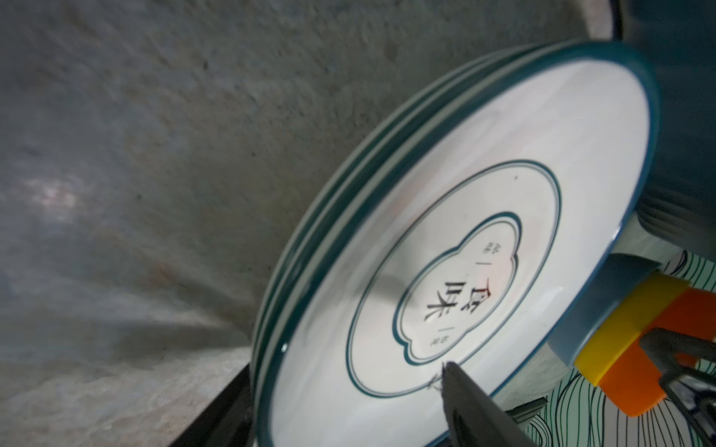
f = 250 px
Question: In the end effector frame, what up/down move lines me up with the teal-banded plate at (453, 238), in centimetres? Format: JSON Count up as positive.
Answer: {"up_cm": 4.1}

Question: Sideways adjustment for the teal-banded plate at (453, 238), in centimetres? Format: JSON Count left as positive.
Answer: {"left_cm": -4.1}

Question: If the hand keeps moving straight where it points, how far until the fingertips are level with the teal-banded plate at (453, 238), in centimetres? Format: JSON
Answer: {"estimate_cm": 2.5}

